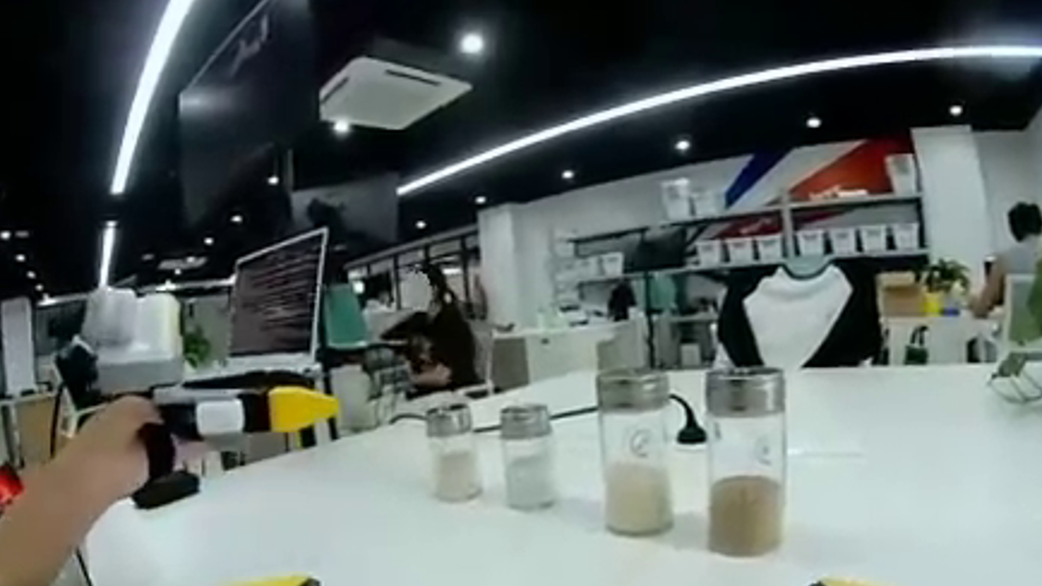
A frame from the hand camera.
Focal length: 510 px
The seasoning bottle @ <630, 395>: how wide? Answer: roughly 4.8 centimeters
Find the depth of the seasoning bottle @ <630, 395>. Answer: roughly 35.7 centimeters
